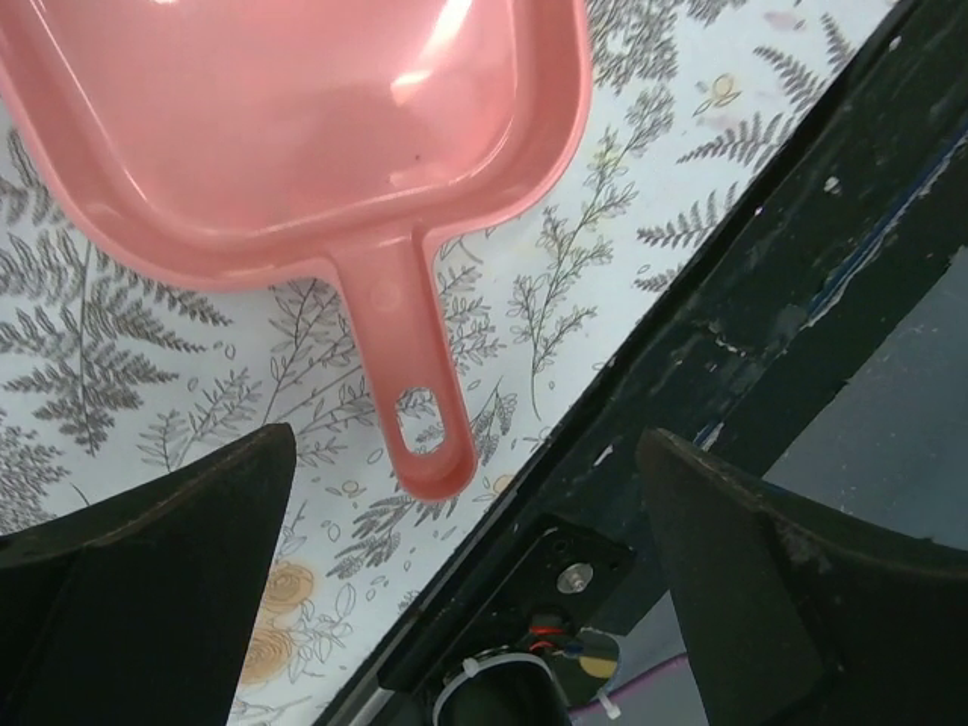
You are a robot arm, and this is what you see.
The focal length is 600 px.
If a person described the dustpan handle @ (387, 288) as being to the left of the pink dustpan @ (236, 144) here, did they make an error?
Yes.

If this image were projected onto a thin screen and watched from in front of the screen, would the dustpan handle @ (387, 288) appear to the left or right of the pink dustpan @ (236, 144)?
Right.

